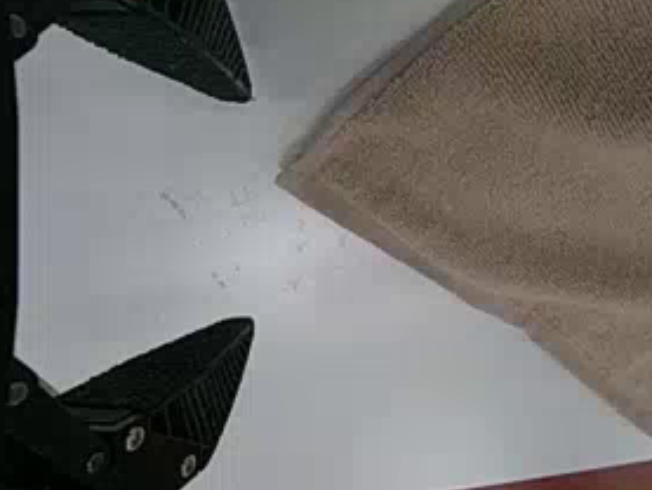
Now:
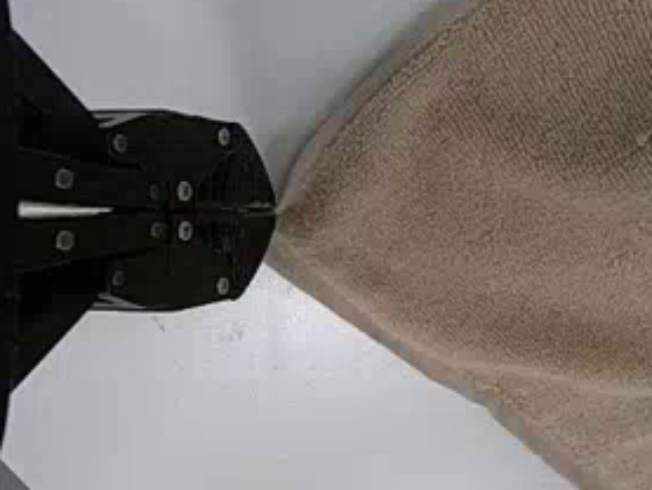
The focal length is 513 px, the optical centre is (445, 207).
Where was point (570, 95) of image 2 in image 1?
[619, 54]
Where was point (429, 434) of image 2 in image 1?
[471, 355]
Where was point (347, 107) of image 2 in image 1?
[407, 68]
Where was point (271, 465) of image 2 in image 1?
[330, 387]
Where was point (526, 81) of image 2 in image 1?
[576, 40]
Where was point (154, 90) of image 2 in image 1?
hidden
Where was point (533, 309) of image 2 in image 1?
[571, 245]
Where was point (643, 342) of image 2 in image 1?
out of view
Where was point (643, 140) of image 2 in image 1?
out of view
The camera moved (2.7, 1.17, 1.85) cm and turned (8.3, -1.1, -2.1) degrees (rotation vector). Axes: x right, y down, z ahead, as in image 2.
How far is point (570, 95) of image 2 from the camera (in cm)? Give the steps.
Match in image 1: (619, 54)
Lens distortion: small
Without the rotation = (619, 54) rotated by (-8.3, 1.1, 2.1) degrees = (629, 138)
Shift in x = 629 - 570 = 59 px
Pixels from centre = 629 - 445 = 184 px
Depth = (focal length * move right - pixels from centre * move ahead) / shift = (513 * 2.7 - 184 * 1.85) / 59 = (1385.1 - 340.4) / 59 = 1044.7 / 59 = 17.7 cm
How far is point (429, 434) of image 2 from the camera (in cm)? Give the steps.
Match in image 1: (471, 355)
Lens distortion: small
Without the rotation = (471, 355) rotated by (-8.3, 1.1, 2.1) degrees = (475, 441)
Shift in x = 475 - 429 = 46 px
Pixels from centre = 475 - 445 = 30 px
Depth = (focal length * move right - pixels from centre * move ahead) / shift = (513 * 2.7 - 30 * 1.85) / 46 = (1385.1 - 55.5) / 46 = 1329.6 / 46 = 28.9 cm
